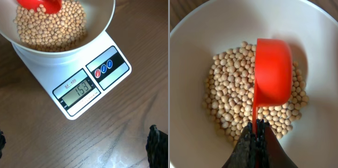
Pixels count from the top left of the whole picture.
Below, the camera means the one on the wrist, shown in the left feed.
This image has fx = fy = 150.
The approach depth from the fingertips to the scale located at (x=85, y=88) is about 0.161 meters.
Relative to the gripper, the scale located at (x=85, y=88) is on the right.
